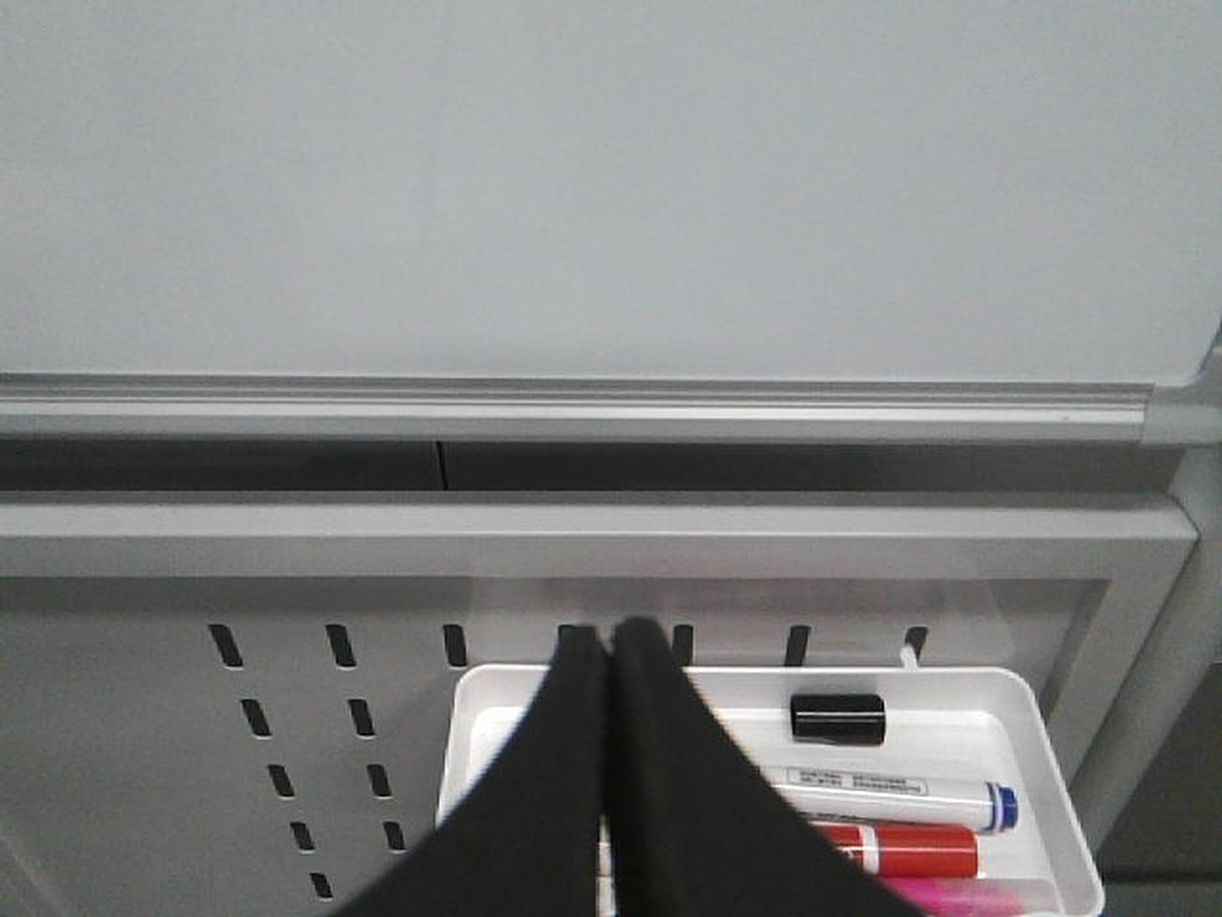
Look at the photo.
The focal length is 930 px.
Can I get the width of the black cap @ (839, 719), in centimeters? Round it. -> About 2 centimeters.
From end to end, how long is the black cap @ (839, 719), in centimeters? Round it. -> It's 3 centimeters long.
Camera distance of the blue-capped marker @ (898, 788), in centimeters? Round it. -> Approximately 30 centimeters.
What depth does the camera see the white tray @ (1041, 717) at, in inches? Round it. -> Roughly 12 inches.
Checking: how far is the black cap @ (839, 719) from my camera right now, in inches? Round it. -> Estimated at 13 inches.
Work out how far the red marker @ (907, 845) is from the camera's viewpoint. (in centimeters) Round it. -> Somewhere near 29 centimeters.
